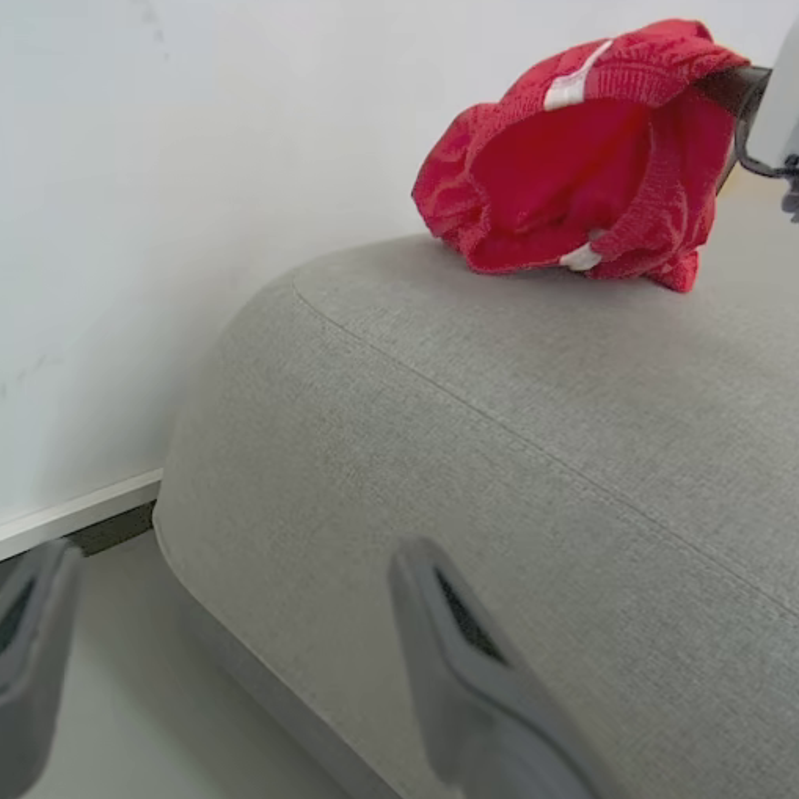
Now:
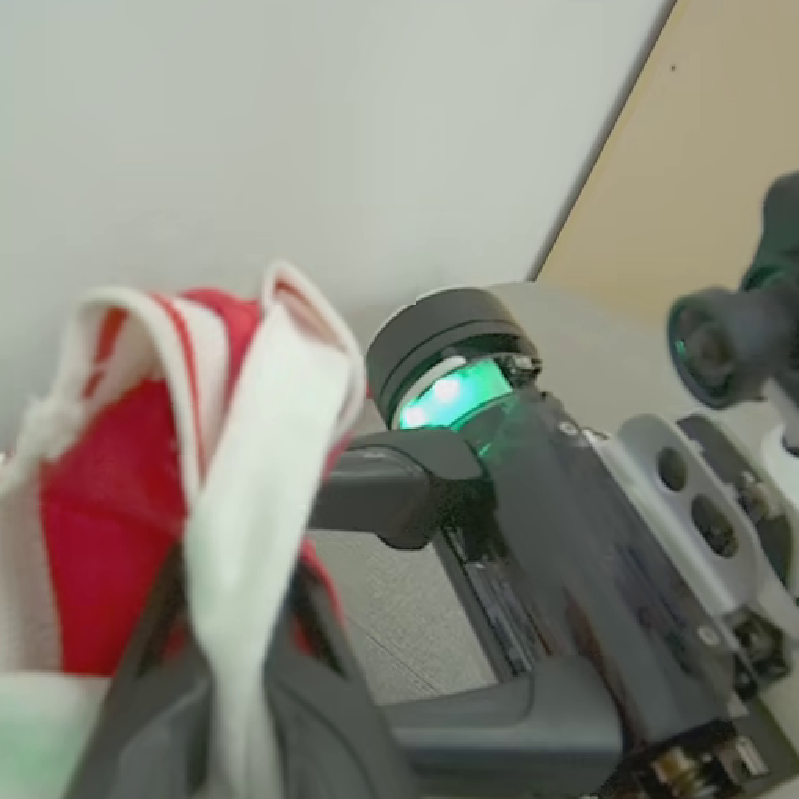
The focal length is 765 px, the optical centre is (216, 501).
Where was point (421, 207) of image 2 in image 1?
hidden
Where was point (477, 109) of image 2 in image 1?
out of view
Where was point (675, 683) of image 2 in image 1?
moved
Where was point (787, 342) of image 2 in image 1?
moved
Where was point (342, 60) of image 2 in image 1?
out of view
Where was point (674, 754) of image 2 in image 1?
moved
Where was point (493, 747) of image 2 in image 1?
moved
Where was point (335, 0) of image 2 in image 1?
out of view
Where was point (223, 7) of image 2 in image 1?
out of view
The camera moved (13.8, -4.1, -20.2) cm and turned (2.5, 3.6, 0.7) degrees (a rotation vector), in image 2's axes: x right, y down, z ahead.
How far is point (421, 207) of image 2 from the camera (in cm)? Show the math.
Match in image 1: hidden, so can't triangulate
Estimated depth ≈ 121.1 cm
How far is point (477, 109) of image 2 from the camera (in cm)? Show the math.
Match in image 1: out of view, so can't triangulate
Estimated depth ≈ 116.4 cm
